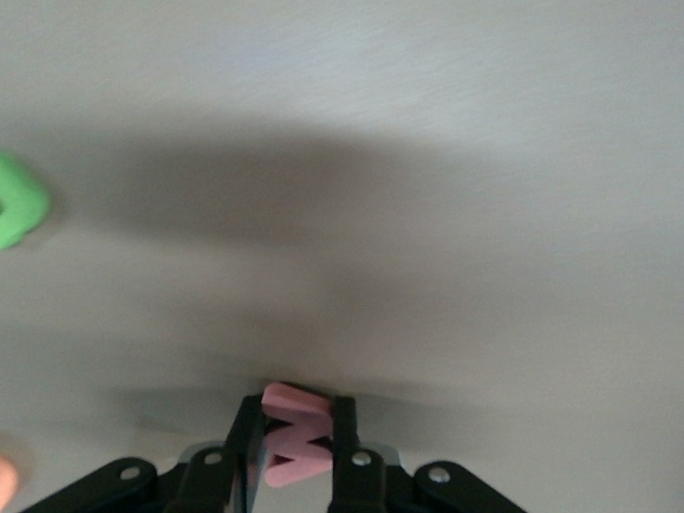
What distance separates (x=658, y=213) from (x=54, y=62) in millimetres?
190

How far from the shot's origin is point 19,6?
12.6 centimetres

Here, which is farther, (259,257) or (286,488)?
(286,488)

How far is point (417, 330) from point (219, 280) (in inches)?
2.67

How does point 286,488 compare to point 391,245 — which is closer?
point 391,245

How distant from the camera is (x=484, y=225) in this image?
14.6cm

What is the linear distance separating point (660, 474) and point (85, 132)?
0.761 ft

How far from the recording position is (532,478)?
170 millimetres

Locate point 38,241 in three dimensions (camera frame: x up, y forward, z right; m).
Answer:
(0.005, 0.143, -0.097)

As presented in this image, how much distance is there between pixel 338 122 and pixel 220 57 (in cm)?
3.9

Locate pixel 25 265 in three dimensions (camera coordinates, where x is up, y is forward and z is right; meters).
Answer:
(-0.003, 0.145, -0.103)

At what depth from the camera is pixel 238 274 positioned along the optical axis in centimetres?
14.7

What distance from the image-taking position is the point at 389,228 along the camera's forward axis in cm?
14.5

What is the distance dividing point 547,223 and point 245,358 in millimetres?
109

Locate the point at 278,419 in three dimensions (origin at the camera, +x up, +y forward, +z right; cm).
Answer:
(-5.5, 15.4, -2.2)

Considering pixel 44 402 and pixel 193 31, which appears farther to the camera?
pixel 44 402

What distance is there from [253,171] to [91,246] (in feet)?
0.19

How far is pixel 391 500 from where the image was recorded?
108 mm

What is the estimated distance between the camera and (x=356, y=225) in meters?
0.14

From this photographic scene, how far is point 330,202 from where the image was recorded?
142mm

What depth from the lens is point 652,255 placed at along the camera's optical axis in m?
0.15
